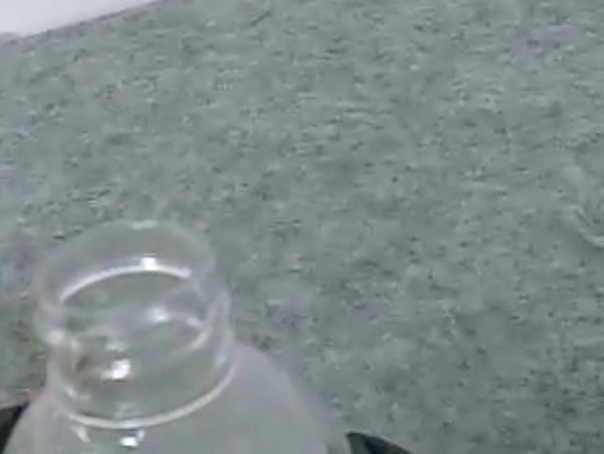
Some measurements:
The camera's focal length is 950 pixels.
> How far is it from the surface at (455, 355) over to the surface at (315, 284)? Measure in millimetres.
around 55 mm
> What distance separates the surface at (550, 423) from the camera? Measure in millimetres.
around 276 mm
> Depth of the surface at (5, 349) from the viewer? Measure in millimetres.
around 333 mm
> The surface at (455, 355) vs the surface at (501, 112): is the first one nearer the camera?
yes
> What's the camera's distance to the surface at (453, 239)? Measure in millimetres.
around 331 mm
